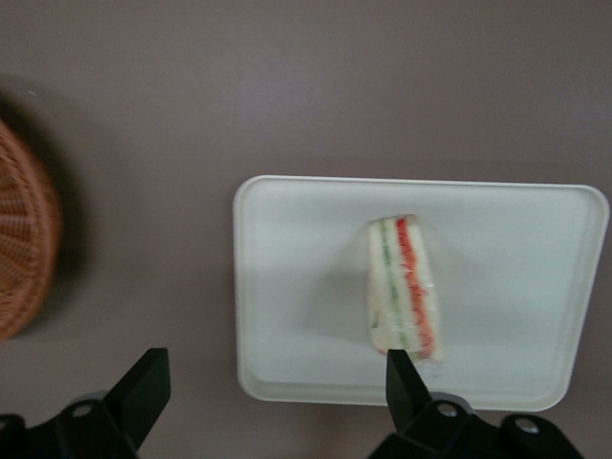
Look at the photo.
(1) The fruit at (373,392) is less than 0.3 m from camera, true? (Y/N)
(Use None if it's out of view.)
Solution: None
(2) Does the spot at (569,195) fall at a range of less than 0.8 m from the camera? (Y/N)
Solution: Y.
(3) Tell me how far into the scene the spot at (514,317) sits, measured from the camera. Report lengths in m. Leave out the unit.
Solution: 0.409
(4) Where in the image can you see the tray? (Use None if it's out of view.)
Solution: (288,287)
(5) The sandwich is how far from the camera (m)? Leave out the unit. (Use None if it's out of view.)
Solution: 0.336
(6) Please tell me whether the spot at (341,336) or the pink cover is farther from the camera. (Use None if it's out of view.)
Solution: None
